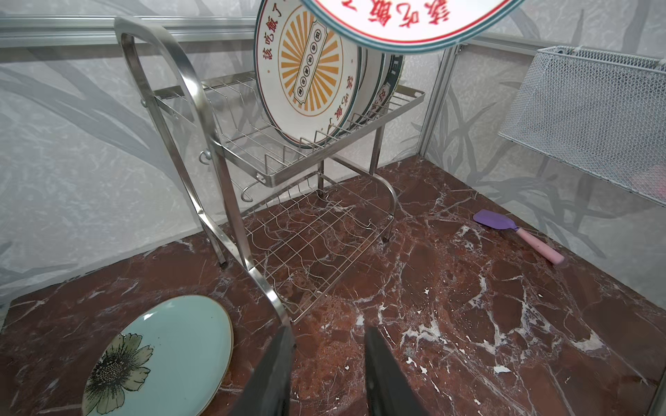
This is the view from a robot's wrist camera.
Q1. Which is further off, the dish rack at (288,169) or the pale celadon flower plate at (162,353)?
A1. pale celadon flower plate

Q2. So how far is the pink handle at (540,245) from the dish rack at (288,169)? Measure in inches.
A2. 26.2

Q3. Guess how far pixel (66,288) is from the lens. Measure in inches.
A3. 18.2

